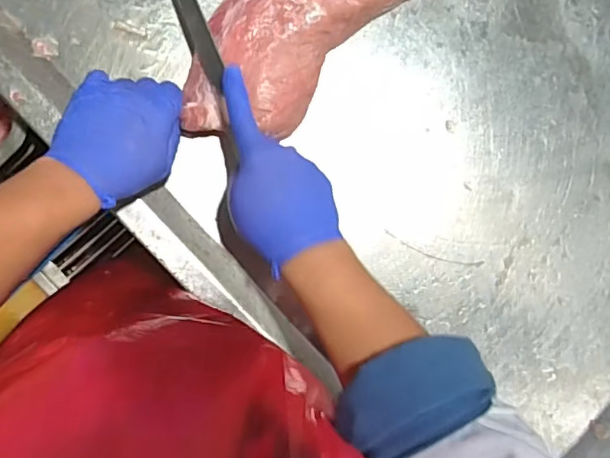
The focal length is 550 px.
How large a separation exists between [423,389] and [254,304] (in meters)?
0.223

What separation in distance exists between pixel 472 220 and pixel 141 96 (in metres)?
0.355

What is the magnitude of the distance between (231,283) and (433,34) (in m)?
0.336

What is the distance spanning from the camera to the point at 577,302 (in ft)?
1.988

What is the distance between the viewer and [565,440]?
2.013 ft

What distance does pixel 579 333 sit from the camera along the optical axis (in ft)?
1.998

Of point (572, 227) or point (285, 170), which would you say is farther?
point (572, 227)

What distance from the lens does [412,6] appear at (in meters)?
0.567

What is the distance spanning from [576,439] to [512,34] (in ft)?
1.505

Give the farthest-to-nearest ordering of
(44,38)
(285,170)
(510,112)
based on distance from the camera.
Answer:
1. (510,112)
2. (44,38)
3. (285,170)

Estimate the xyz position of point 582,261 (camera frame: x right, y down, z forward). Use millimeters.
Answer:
(315, 35, 604)

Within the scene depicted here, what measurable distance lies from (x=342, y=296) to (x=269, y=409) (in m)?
0.094

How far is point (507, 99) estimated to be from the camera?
22.98 inches

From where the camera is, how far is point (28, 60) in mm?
511

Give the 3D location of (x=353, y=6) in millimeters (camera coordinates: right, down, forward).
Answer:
(50, -217, 517)

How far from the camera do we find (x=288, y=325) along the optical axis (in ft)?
1.812

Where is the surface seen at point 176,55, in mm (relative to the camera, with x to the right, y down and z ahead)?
(-124, -173, 537)

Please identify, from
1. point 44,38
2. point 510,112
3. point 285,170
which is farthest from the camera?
point 510,112

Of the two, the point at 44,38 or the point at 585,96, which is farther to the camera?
the point at 585,96

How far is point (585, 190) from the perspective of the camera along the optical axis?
0.603m

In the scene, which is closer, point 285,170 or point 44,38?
point 285,170

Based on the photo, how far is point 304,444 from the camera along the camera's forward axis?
0.310 metres

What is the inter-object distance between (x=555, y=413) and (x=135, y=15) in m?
0.613
